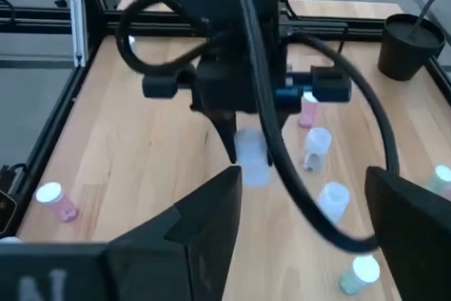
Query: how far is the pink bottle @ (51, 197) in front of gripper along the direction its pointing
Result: 0.214 metres
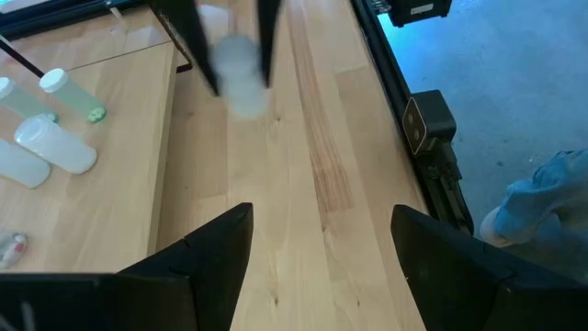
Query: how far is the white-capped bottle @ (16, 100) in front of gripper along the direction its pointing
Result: 0.233 metres
